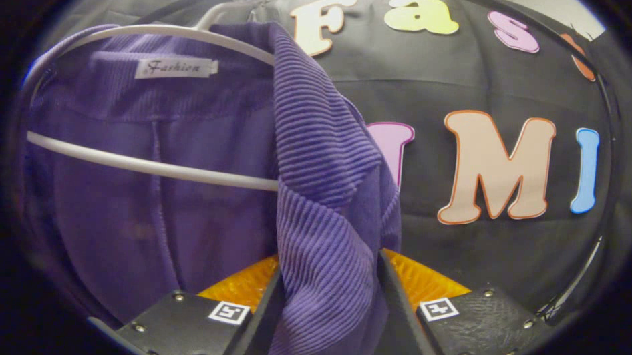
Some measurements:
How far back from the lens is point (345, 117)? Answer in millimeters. It's 129 millimeters away.
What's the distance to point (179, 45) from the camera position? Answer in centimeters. Its depth is about 11 centimeters.
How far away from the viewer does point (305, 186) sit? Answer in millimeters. Roughly 111 millimeters from the viewpoint.
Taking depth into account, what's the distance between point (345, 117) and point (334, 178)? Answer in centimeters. I'd say 5 centimeters.
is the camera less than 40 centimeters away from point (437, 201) no
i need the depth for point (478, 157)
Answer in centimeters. Approximately 41 centimeters.
